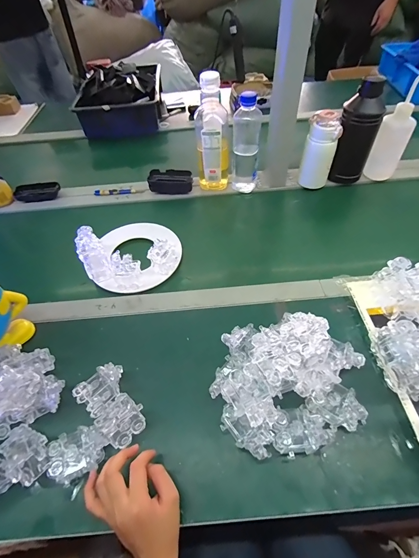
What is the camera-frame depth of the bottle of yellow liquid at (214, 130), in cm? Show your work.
Edges: (210, 70), (213, 190)
Actual span across the line of sight ≈ 27.3 cm
Span in pixels = √((213 - 210)² + (190 - 70)²) = 120 px
Focal length ≈ 290 px
Distance from the camera = focal length · actual span / span in pixels = 290 · 27.3 / 120 = 66.0 cm
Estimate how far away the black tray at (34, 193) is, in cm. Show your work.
Edges: (13, 195), (60, 190)
Actual span across the line of sight ≈ 12.0 cm
Span in pixels = √((60 - 13)² + (195 - 190)²) = 47 px
Distance from the camera = focal length · actual span / span in pixels = 290 · 12.0 / 47 = 74.0 cm
